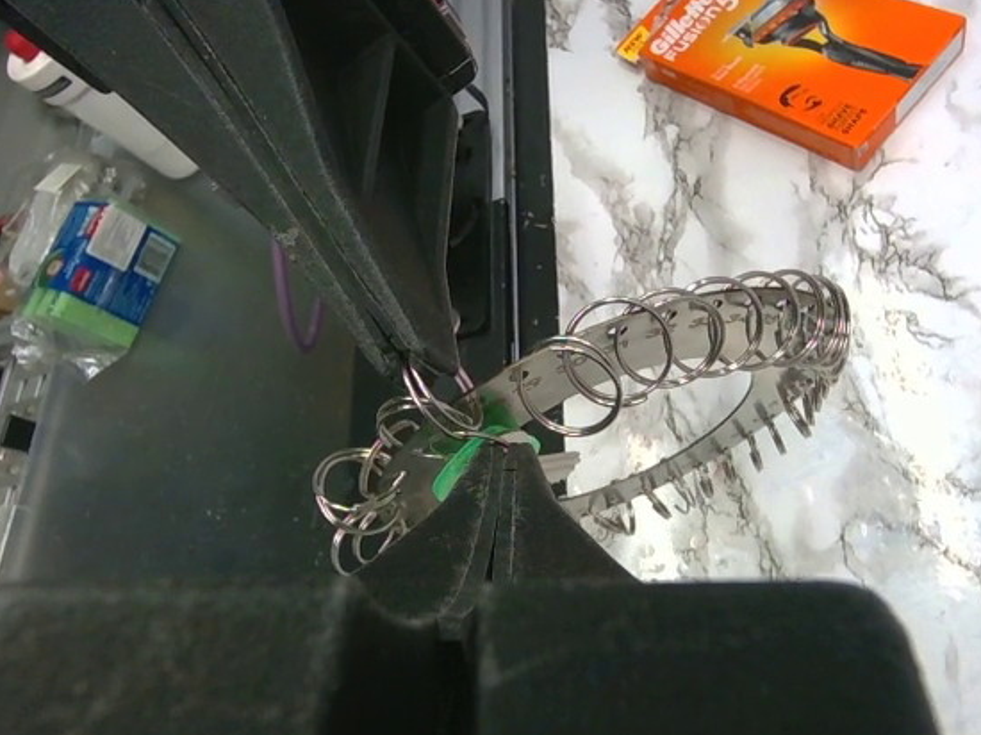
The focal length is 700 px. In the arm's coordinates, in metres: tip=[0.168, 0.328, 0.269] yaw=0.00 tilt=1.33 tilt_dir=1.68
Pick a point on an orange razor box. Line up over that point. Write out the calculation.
Orange razor box: at (819, 59)
Spot straight below the gripper: (718, 593)
Error right in the image ≈ 0.102 m
Error up in the image ≈ 0.305 m
Image right, in the arm's axes = (cos(yaw), sin(yaw)) = (cos(0.00), sin(0.00)) = (1.000, 0.000)
Image up, in the arm's axes = (-sin(yaw), cos(yaw)) = (0.000, 1.000)
Move = error right × image right + error up × image up = 0.102 × (1.000, 0.000) + 0.305 × (0.000, 1.000) = (0.102, 0.305) m
Goal = tip + move = (0.168, 0.328) + (0.102, 0.305) = (0.270, 0.633) m
Length of the move = √(0.102² + 0.305²) = 0.322 m
Lined up before moving (within 0.02 m)? 0.322 ≥ 0.02, so no
